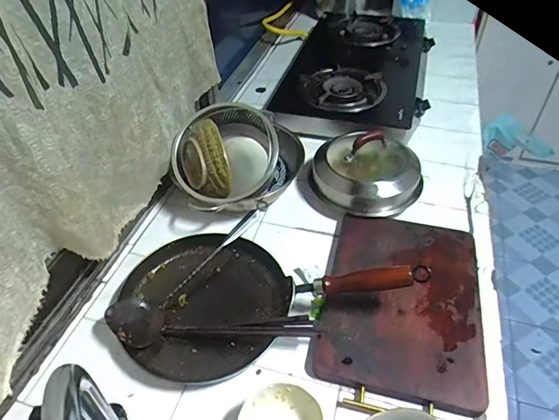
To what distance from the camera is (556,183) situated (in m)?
2.053

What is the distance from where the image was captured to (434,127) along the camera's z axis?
3.668 feet

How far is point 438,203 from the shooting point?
37.18 inches

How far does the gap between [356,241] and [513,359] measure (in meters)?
0.941

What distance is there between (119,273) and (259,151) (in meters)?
0.344

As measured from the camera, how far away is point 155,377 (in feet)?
2.083

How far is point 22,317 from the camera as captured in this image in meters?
0.622

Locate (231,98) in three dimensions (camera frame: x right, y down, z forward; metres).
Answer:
(-0.140, -0.324, 1.232)

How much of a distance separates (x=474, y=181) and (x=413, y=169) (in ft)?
0.512

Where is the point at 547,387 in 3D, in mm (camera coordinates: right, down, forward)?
(838, 556, 1338)

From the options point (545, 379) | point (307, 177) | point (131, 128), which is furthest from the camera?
point (545, 379)

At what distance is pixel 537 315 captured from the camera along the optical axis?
1.509 metres

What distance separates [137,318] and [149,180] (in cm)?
27.1

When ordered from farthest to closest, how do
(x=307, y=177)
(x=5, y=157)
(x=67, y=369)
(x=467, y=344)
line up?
1. (x=307, y=177)
2. (x=467, y=344)
3. (x=5, y=157)
4. (x=67, y=369)

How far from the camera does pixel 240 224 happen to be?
0.816m

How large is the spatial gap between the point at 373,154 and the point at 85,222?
602mm

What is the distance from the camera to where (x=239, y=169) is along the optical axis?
2.606 feet

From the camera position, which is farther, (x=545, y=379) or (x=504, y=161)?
(x=504, y=161)

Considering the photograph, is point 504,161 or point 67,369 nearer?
point 67,369

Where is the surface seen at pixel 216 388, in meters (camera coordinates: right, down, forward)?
(-0.094, 0.264, 0.631)

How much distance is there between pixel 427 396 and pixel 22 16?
2.413 ft

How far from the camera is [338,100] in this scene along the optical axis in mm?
1096

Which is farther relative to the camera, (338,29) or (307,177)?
(338,29)
